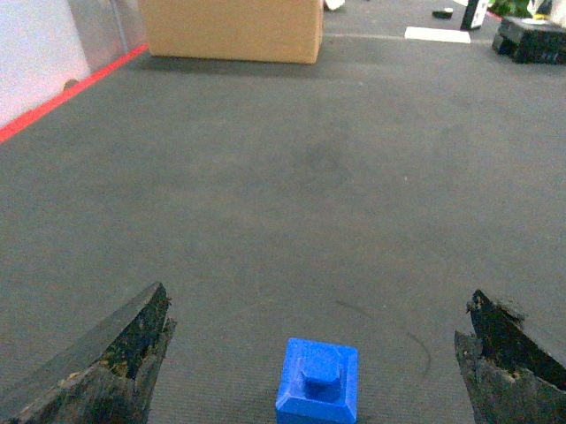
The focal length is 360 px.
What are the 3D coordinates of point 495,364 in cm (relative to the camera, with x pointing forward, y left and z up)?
(8.7, -5.0, -3.5)

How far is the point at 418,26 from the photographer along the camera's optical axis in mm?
1368

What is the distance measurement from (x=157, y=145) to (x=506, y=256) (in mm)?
528

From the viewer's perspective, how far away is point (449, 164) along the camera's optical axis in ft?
1.819

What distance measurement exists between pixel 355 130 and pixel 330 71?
1.115 feet

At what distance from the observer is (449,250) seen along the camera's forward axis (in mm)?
404

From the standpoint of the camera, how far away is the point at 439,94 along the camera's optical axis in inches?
31.50

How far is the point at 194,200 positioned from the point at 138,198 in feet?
0.250

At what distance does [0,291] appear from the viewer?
0.351 m

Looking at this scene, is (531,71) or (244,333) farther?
(531,71)

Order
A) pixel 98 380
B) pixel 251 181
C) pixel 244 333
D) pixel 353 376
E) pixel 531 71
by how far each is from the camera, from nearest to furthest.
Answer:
1. pixel 98 380
2. pixel 353 376
3. pixel 244 333
4. pixel 251 181
5. pixel 531 71

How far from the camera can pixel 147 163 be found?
54.5 cm

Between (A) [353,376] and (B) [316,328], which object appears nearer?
(A) [353,376]

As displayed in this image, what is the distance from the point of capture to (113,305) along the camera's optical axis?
34.0 centimetres

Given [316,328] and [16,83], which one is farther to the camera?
[16,83]

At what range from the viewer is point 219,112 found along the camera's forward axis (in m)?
0.696

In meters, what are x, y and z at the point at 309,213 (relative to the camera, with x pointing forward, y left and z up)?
(0.453, -0.022, 0.010)

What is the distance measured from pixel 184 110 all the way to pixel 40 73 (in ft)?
1.025

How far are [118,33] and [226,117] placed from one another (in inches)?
22.28

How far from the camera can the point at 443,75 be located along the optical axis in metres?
0.904

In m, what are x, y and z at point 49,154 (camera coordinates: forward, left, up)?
(0.567, 0.386, 0.108)

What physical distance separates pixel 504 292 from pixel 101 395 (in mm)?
384

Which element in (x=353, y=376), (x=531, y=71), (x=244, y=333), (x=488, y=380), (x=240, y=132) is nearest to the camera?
(x=488, y=380)
